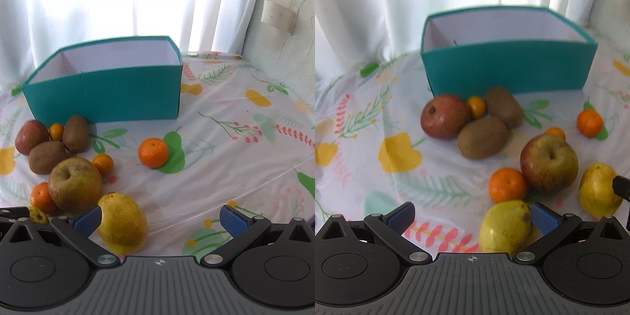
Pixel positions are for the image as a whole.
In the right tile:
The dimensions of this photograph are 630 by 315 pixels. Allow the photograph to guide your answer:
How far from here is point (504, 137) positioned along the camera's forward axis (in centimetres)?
22.8

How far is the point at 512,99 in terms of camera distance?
0.823 ft

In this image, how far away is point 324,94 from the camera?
0.33m

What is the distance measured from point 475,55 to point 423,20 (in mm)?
282

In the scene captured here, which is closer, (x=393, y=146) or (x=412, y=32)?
(x=393, y=146)

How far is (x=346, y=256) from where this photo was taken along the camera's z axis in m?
0.05

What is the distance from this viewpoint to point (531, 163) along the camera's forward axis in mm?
180

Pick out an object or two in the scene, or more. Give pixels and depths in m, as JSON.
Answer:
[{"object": "divider", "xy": [436, 32], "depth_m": 0.341}, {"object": "red apple", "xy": [443, 116], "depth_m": 0.222}, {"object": "teal box", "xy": [508, 65], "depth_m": 0.236}, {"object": "yellow-red apple", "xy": [549, 162], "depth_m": 0.173}]

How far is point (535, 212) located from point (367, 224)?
0.372 feet

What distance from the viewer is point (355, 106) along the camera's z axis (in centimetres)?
32.8

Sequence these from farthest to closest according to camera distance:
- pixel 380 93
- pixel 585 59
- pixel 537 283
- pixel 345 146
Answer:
pixel 380 93, pixel 345 146, pixel 585 59, pixel 537 283

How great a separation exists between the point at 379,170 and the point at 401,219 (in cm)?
16.6

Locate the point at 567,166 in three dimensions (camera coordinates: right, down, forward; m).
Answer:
(0.099, 0.009, 0.170)

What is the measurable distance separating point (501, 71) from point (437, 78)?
93 millimetres

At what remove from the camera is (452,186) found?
23.0cm

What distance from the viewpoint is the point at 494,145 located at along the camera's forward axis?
22.4cm

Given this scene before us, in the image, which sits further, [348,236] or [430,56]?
[430,56]

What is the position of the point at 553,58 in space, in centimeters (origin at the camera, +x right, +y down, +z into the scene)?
(12.4, -15.2, 22.8)
